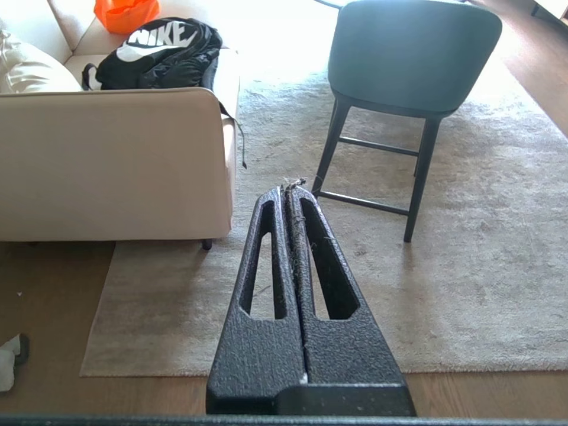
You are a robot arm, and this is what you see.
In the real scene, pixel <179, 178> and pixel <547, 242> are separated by 131.1 centimeters, point to point.
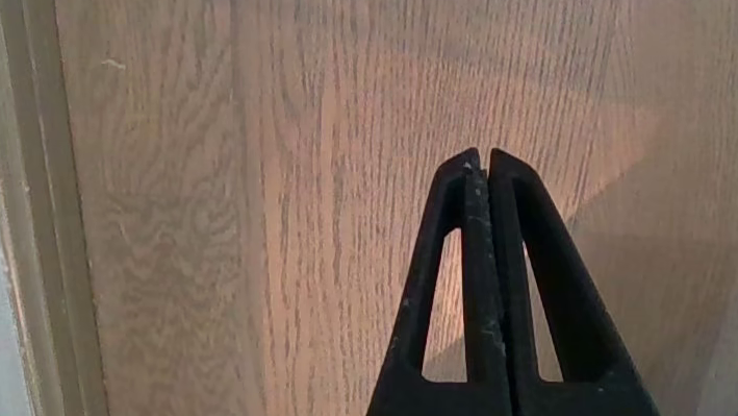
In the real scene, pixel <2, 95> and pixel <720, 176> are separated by 47.2 centimeters, point to point.
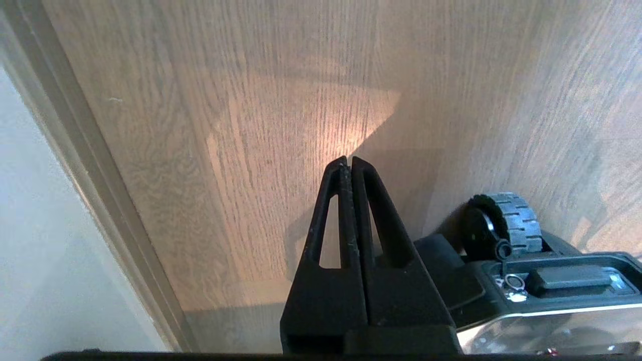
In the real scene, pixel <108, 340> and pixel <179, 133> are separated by 31.7 centimeters, point to point.
